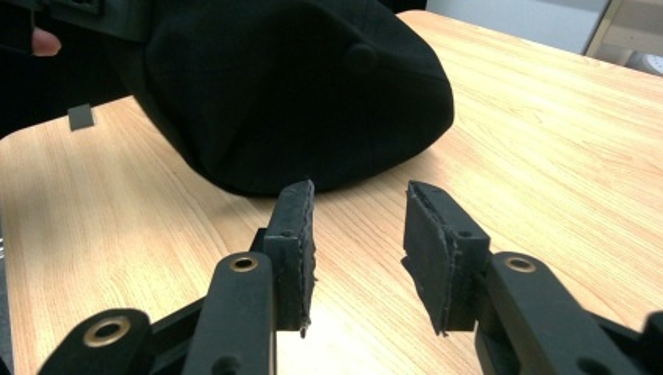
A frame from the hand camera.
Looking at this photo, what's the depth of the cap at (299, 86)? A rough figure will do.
0.21 m.
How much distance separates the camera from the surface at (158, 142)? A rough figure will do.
0.31 m.
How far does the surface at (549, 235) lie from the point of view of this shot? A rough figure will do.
0.22 m.
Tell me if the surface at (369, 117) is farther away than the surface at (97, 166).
No.
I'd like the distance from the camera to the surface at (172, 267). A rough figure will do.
0.21 m.
